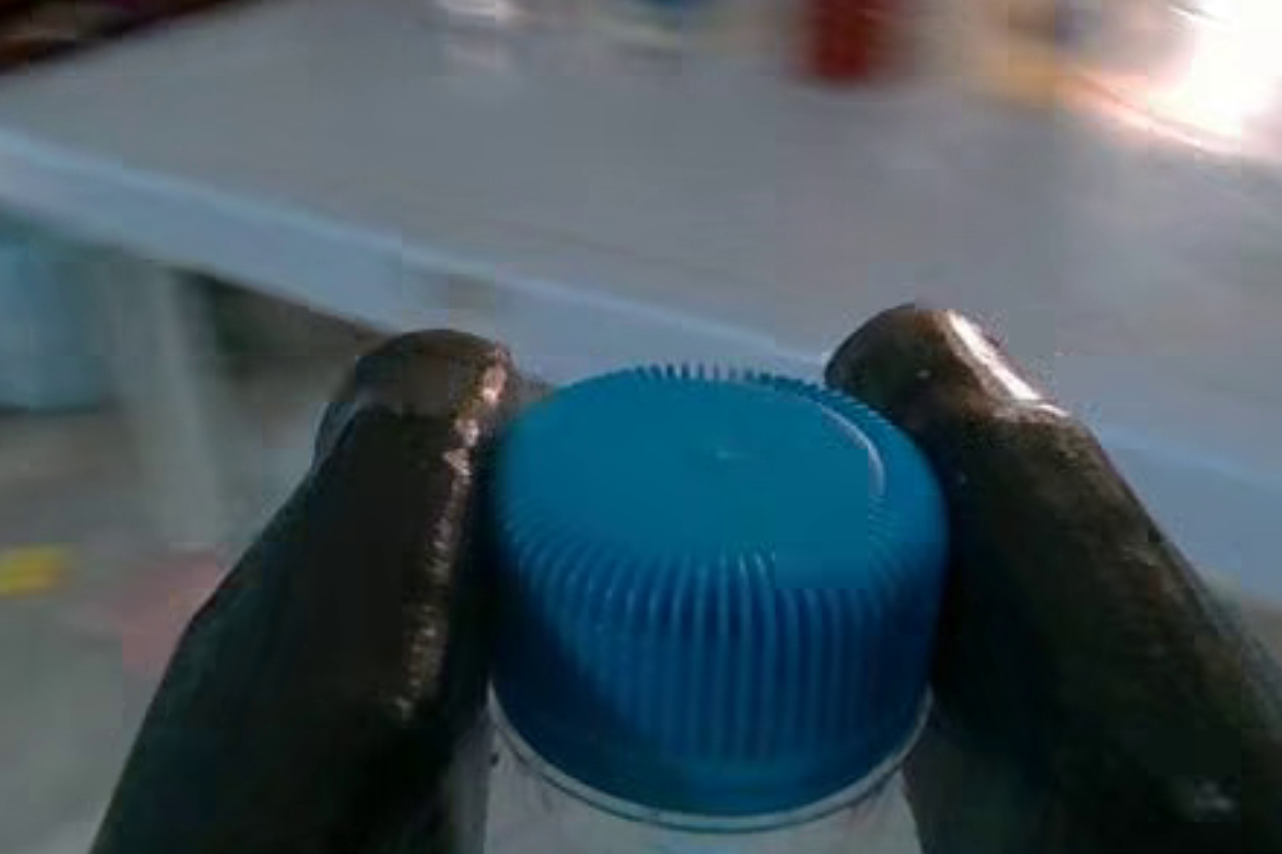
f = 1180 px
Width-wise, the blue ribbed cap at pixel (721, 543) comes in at 2.5cm.
